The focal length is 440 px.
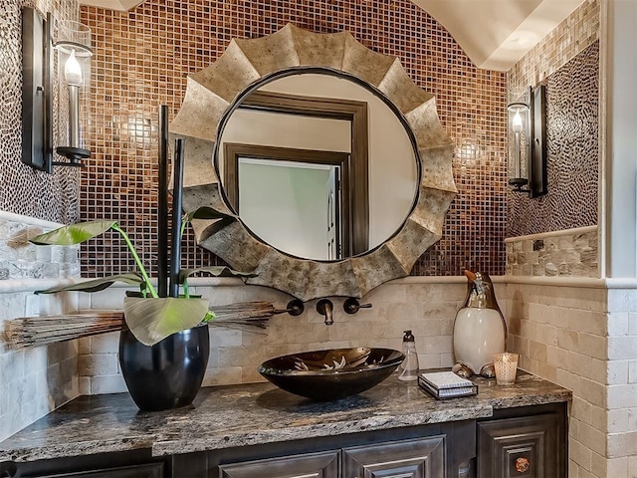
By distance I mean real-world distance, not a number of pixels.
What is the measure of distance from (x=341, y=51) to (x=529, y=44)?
82cm

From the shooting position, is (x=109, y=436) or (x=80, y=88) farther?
(x=80, y=88)

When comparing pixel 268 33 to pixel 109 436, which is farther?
pixel 268 33

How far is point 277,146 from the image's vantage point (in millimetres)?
1795

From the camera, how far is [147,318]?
114 cm

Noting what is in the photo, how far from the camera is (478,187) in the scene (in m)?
2.04

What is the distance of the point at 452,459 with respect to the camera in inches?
57.6

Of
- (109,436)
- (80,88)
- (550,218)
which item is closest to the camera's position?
(109,436)

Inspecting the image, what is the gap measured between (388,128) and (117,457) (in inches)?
61.7

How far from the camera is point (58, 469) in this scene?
3.89 ft

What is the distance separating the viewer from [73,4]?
1.62 m

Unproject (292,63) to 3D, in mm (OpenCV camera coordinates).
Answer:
(-109, -728, 1807)

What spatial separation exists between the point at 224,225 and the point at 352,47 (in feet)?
3.10

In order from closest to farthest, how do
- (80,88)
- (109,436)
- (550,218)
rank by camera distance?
(109,436) → (80,88) → (550,218)

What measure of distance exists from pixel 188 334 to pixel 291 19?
1364 millimetres

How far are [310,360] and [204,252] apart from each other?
600mm

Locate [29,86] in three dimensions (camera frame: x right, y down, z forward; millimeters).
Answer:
(-879, -464, 1324)

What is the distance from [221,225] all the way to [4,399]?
859mm

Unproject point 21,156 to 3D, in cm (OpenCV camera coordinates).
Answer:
(-89, -25, 130)

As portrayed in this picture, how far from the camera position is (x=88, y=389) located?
1.62 meters

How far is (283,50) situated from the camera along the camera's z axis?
180cm

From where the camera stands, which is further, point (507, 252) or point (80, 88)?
point (507, 252)

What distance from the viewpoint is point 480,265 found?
2.03 metres
